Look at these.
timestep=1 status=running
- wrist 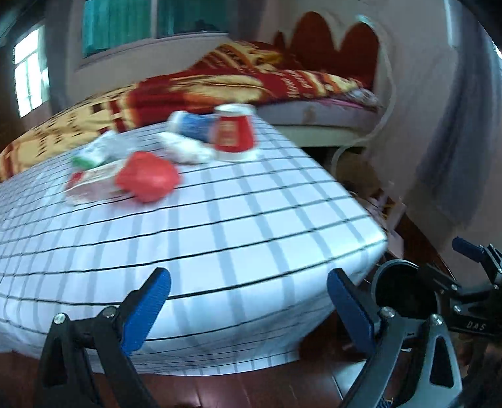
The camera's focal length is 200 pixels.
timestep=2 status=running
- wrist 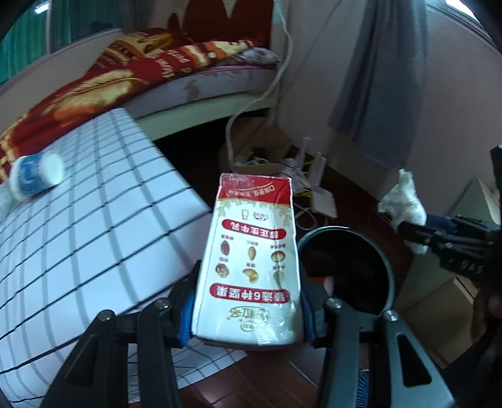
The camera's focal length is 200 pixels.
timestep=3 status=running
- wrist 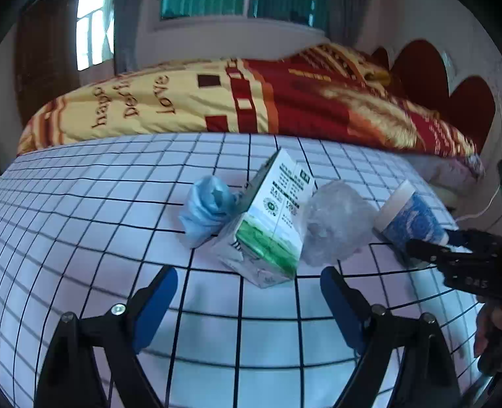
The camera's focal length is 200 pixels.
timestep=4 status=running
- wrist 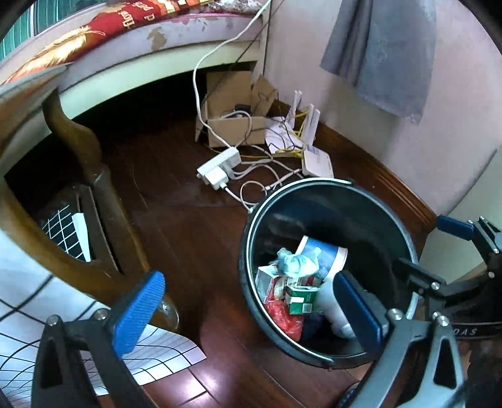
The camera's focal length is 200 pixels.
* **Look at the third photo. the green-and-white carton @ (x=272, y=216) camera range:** 14 cm
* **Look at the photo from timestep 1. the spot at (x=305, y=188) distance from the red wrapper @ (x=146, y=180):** 19 cm
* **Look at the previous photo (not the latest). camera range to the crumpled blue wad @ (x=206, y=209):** 17 cm
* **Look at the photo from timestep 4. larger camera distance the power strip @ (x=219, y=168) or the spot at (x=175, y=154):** the spot at (x=175, y=154)
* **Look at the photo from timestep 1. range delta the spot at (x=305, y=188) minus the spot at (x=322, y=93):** -41 cm
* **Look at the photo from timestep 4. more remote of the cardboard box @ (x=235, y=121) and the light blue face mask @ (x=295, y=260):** the cardboard box
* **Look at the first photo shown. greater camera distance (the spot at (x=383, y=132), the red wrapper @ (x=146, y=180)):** the spot at (x=383, y=132)
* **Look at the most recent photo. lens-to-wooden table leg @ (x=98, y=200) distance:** 41 cm
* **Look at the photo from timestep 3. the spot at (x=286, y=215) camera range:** 15 cm
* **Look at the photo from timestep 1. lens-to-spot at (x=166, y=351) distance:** 16 cm
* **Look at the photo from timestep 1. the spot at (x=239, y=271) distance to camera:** 16 cm
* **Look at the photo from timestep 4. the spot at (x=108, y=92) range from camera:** 42 cm
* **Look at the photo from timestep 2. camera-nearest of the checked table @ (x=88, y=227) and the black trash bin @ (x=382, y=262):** the checked table
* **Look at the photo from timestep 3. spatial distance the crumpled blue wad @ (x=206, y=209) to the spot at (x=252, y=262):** 7 cm
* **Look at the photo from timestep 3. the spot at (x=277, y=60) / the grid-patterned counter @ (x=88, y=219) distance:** 175 cm
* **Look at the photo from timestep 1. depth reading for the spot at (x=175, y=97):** 51 cm
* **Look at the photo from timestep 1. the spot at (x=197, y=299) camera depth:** 14 cm
